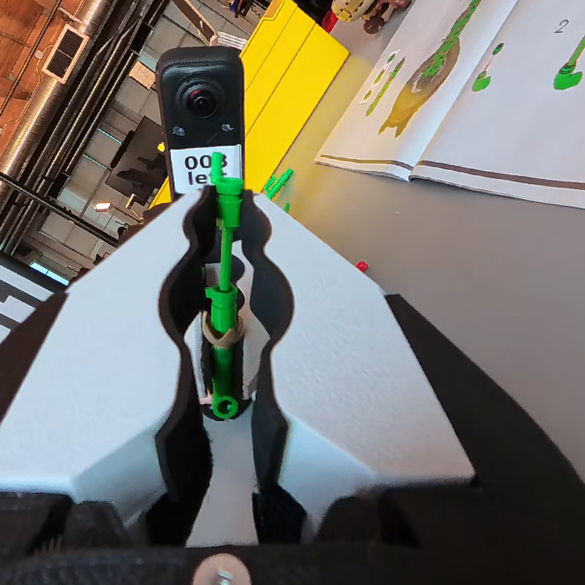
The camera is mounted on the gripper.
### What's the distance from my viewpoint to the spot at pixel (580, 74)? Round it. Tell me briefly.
The spot at pixel (580, 74) lies at roughly 18 cm from the camera.

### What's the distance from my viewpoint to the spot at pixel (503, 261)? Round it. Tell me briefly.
The spot at pixel (503, 261) lies at roughly 17 cm from the camera.

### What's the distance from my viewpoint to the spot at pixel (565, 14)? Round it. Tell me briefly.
The spot at pixel (565, 14) lies at roughly 19 cm from the camera.

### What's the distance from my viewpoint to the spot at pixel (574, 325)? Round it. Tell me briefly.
The spot at pixel (574, 325) lies at roughly 13 cm from the camera.

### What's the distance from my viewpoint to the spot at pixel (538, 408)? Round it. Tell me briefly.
The spot at pixel (538, 408) lies at roughly 13 cm from the camera.

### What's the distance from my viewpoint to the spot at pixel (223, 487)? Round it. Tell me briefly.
The spot at pixel (223, 487) lies at roughly 26 cm from the camera.

